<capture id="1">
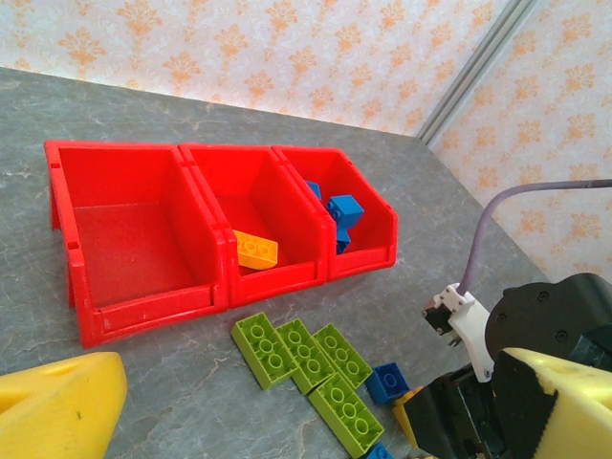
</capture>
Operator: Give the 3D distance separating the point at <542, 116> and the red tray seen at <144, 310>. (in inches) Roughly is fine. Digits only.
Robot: 32
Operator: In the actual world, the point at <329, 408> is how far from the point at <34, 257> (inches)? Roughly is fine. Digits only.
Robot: 12
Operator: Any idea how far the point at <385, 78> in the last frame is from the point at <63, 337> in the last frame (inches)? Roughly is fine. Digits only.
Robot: 30
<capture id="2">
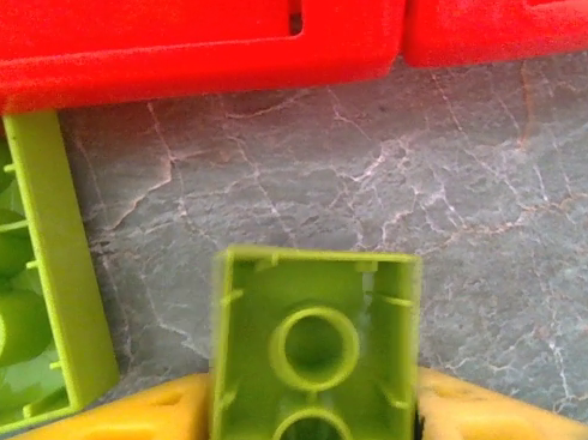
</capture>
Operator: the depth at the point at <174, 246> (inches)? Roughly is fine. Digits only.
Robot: 4
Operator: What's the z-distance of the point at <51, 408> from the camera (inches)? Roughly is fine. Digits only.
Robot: 3
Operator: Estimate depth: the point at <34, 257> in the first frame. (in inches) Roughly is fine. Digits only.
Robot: 13
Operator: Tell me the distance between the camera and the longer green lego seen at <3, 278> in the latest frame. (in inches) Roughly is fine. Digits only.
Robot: 3
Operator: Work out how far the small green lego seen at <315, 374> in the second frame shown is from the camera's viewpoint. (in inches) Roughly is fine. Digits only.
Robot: 3
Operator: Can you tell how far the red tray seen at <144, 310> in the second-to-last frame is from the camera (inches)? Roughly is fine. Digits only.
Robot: 12
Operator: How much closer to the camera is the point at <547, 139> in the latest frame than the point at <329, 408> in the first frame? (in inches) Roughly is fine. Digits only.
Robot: 9
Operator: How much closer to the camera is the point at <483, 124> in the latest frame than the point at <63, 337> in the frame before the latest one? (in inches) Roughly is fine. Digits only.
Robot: 8
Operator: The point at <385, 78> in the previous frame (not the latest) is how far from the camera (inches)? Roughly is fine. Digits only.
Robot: 32
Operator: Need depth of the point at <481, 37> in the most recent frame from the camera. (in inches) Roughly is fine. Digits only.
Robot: 3
